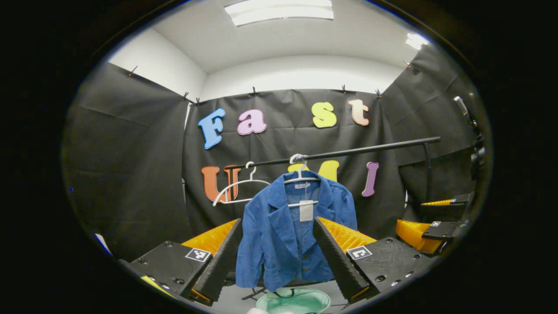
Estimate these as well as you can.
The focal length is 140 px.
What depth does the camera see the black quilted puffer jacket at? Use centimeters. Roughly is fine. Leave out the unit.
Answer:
Black quilted puffer jacket not found
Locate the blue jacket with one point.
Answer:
x=290, y=231
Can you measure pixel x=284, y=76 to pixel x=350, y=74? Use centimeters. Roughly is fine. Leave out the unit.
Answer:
85
